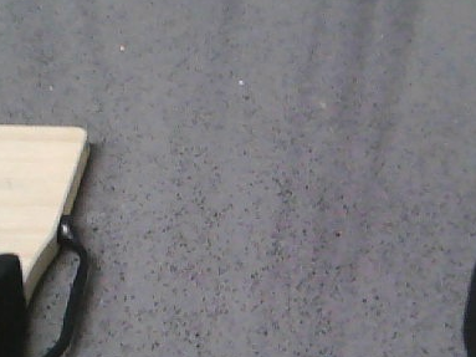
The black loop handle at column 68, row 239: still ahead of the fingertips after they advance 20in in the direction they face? no
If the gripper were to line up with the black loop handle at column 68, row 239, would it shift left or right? left
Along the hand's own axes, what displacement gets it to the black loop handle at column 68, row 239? left by 4.1in, down by 4.3in, forward by 8.1in
